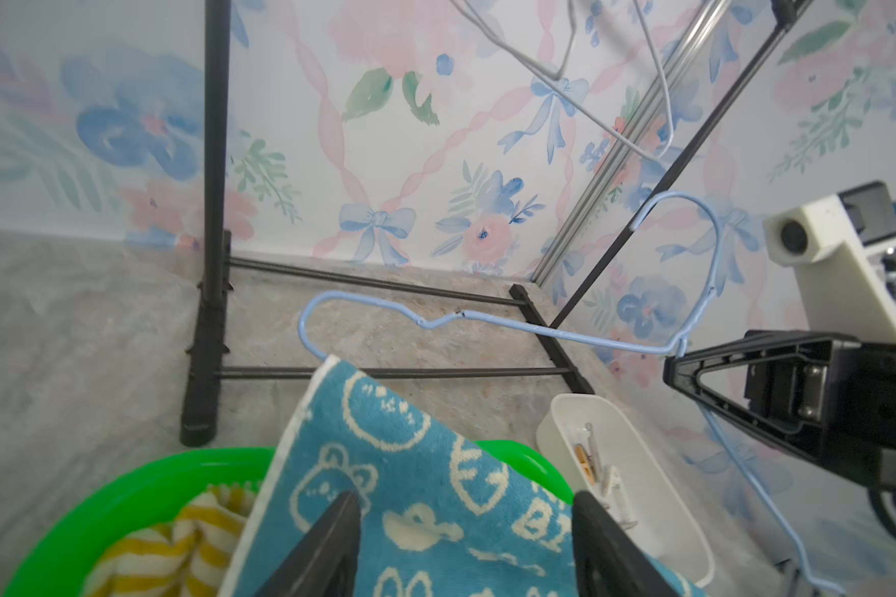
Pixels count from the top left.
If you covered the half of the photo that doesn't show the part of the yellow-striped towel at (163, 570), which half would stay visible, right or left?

left

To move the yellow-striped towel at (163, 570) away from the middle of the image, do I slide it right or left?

left

